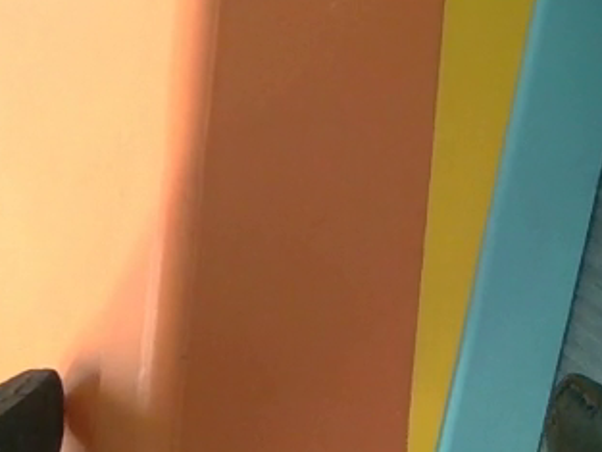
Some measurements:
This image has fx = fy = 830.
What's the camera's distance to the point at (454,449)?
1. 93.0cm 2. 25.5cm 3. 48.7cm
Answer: 2. 25.5cm
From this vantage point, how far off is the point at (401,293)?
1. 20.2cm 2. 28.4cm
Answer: 1. 20.2cm
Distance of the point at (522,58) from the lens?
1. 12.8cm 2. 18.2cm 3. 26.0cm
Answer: 3. 26.0cm
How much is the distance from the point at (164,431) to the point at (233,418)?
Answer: 1.6cm.
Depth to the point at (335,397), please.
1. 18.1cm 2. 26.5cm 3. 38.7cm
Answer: 1. 18.1cm
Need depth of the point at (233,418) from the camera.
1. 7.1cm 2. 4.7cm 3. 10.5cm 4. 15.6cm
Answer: 4. 15.6cm
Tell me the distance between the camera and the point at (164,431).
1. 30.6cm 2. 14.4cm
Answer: 2. 14.4cm
